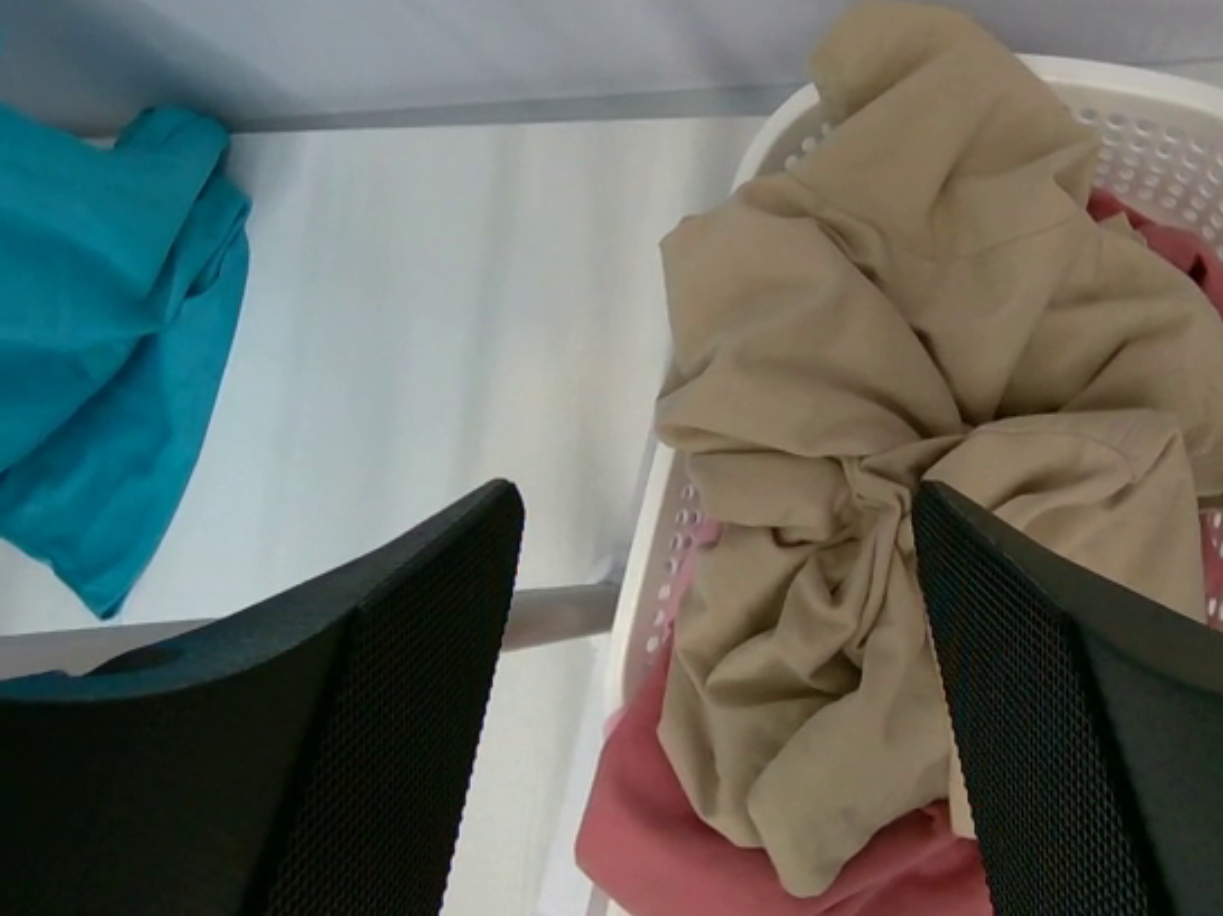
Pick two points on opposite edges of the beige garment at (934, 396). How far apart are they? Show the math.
Real size ≈ 24.1 cm
Edges: (675, 645), (1114, 226)
Size in pixels = √((1114 − 675)² + (645 − 226)²) = 607 px
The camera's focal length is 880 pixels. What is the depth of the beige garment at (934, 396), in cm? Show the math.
Distance = focal length × real size ÷ size in pixels = 880 × 24.1 ÷ 607 = 34.9 cm
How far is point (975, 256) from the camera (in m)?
0.334
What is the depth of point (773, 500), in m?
0.334
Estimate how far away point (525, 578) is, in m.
0.496
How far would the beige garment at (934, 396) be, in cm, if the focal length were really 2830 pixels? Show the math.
Distance = focal length × real size ÷ size in pixels = 2830 × 24.1 ÷ 607 = 112.4 cm
